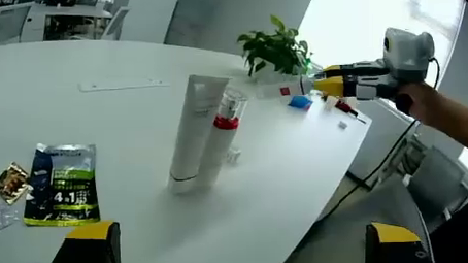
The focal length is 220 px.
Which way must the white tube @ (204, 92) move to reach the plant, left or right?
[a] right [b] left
[a] right
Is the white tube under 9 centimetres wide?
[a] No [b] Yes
[b] Yes
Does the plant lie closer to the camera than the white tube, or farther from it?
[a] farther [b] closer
[a] farther
